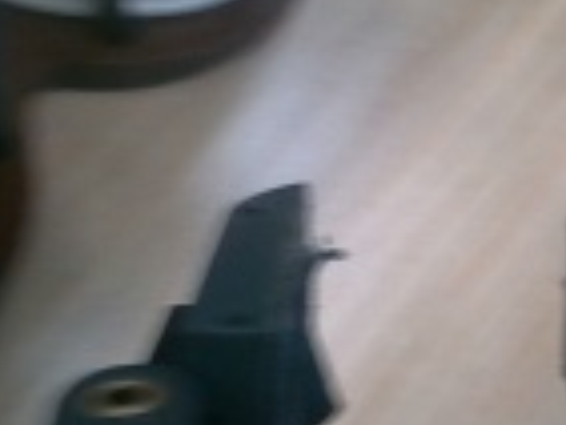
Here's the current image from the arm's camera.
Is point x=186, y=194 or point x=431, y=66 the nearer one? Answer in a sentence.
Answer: Checking point x=186, y=194 against point x=431, y=66, the one with less depth is point x=186, y=194.
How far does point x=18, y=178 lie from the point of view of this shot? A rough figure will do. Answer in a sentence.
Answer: In camera coordinates, point x=18, y=178 has a depth of 7 inches.
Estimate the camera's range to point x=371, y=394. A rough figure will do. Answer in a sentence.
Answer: In camera coordinates, point x=371, y=394 has a depth of 7 inches.
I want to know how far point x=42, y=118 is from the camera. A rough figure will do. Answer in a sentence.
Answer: Seen from the camera, point x=42, y=118 lies at a depth of 8 inches.
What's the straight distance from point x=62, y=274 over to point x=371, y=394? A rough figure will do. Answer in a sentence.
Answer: From point x=62, y=274 to point x=371, y=394 it is 3 inches.
